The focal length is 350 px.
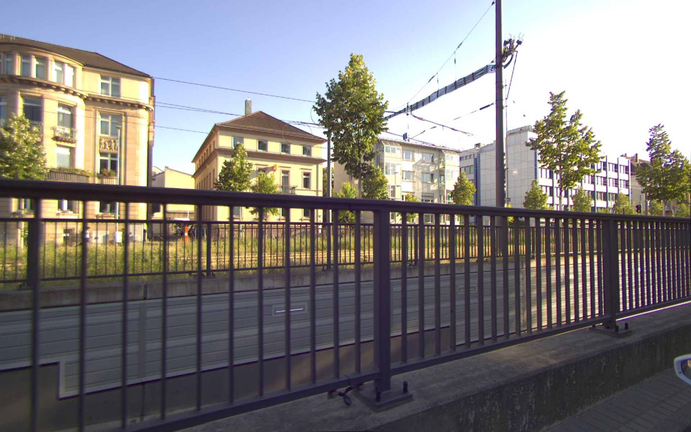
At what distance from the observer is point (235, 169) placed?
21156 millimetres

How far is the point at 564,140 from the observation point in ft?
46.5

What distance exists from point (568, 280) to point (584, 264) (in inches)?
11.7

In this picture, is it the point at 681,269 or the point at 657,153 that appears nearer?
the point at 681,269

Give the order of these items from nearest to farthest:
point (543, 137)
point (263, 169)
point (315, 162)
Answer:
point (543, 137), point (263, 169), point (315, 162)

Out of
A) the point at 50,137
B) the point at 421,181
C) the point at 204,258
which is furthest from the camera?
the point at 421,181

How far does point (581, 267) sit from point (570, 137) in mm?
13711

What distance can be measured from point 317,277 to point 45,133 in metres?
35.5

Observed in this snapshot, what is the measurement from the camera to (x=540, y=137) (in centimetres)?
1524

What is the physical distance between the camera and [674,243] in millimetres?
3977

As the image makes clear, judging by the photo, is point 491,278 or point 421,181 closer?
point 491,278

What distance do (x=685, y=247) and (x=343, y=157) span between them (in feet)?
23.4

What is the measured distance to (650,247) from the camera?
3.71 metres

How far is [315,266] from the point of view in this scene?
26.4 feet

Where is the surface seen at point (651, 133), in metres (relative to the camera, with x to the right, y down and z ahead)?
(17.12, -4.60, 20.03)

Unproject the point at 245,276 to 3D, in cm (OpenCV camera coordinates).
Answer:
(-190, 103, 655)

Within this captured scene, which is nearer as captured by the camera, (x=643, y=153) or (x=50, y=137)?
(x=643, y=153)

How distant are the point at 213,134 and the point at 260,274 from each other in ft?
128

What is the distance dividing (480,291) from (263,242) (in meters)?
12.3

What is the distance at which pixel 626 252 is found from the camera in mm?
3388

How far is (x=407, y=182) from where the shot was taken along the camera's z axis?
52756 millimetres

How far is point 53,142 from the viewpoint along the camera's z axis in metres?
31.1

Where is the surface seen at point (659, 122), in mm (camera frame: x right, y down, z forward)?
(17399, -5173, 19833)
